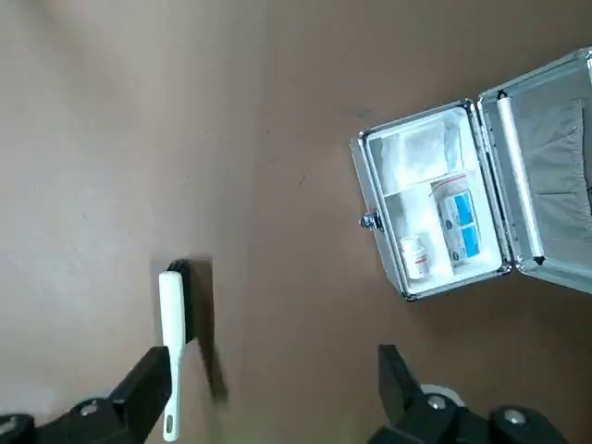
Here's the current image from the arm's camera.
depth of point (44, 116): 0.600 m
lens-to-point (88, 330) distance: 0.650 m
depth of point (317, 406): 0.656 m
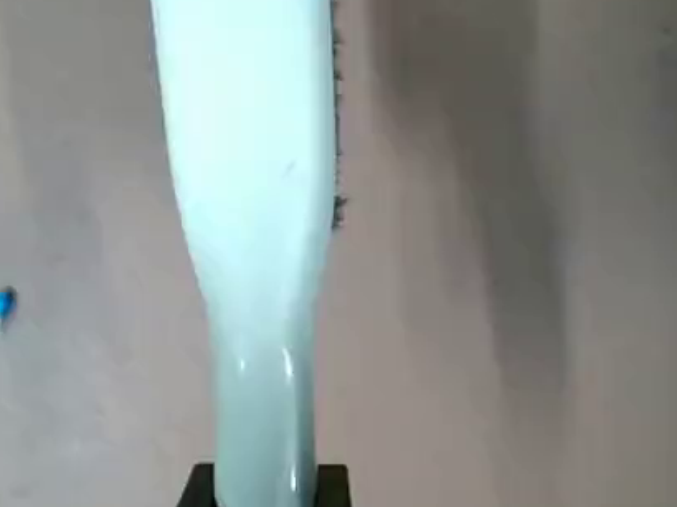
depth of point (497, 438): 0.282 m
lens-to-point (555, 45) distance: 0.253 m
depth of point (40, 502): 0.299 m
